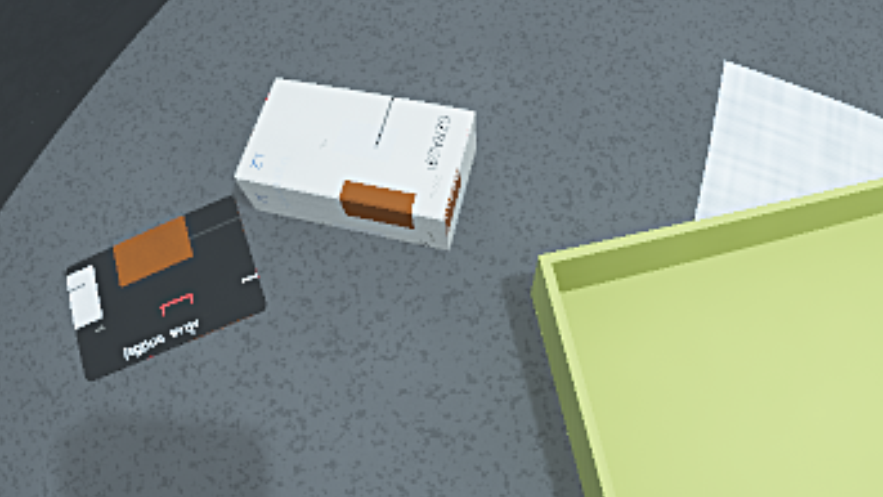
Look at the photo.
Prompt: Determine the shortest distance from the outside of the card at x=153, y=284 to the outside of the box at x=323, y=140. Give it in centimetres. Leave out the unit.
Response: 0.7

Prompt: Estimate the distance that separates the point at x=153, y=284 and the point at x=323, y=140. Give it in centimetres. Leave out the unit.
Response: 9.5

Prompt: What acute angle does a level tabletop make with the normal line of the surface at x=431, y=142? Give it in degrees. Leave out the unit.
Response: 90

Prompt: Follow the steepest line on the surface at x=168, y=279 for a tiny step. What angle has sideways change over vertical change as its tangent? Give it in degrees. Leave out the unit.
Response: 90

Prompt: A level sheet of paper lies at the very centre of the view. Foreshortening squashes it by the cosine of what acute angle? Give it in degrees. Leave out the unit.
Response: 22

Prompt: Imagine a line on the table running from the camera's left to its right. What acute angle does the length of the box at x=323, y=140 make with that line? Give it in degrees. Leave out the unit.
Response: 14

